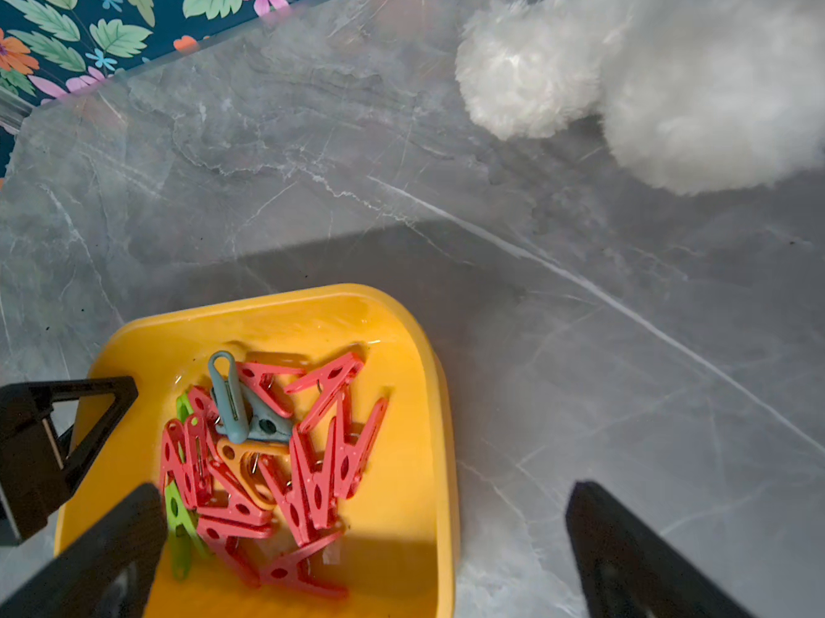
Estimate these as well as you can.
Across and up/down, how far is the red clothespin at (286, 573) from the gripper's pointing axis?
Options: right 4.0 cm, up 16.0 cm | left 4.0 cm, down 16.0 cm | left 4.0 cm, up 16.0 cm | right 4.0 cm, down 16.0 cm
left 4.0 cm, down 16.0 cm
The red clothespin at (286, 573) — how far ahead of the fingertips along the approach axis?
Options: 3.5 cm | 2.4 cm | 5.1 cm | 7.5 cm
7.5 cm
